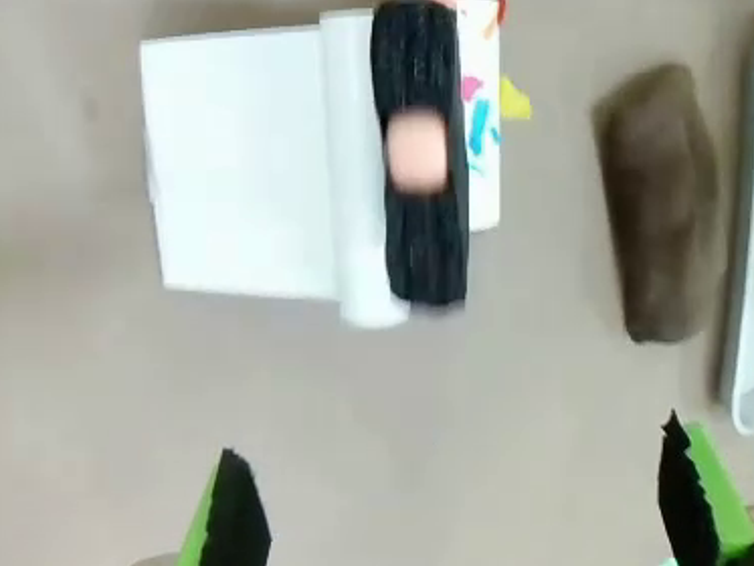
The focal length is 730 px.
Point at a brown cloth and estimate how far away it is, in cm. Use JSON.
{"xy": [655, 142], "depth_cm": 43.8}
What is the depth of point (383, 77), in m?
0.175
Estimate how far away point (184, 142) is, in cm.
27.1
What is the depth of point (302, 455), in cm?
36.1
